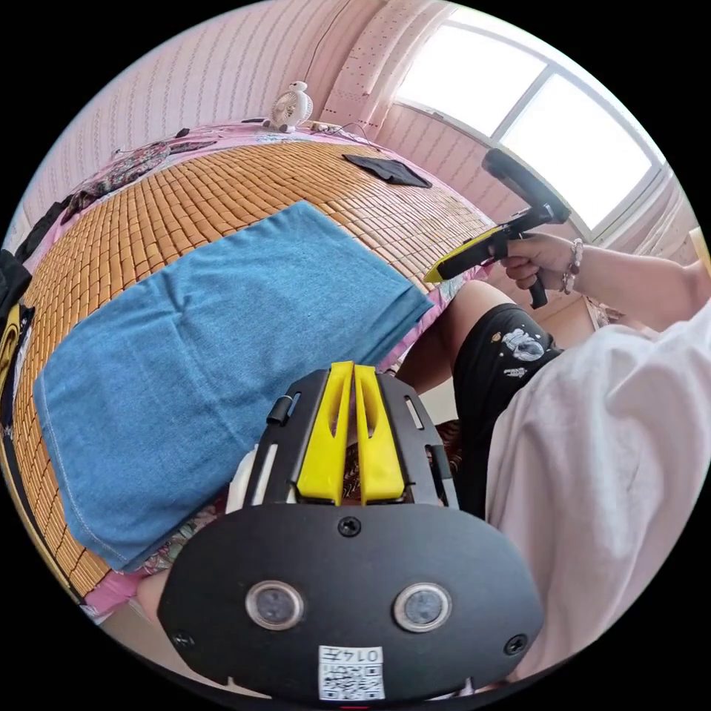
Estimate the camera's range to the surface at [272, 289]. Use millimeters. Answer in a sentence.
The surface at [272, 289] sits 239 millimeters from the camera.
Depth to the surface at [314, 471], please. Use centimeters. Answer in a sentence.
From where the picture was taken, the surface at [314, 471] is about 6.4 centimeters away.
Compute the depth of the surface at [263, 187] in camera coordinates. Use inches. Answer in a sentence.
The surface at [263, 187] appears at a camera distance of 14.6 inches.
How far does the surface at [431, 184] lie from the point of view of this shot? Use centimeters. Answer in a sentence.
Relative to the camera, the surface at [431, 184] sits at a depth of 70.9 centimeters.
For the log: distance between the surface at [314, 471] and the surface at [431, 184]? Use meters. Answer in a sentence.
The 3D distance between the surface at [314, 471] and the surface at [431, 184] comes to 1.084 meters.
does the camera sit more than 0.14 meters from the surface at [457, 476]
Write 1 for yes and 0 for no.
1
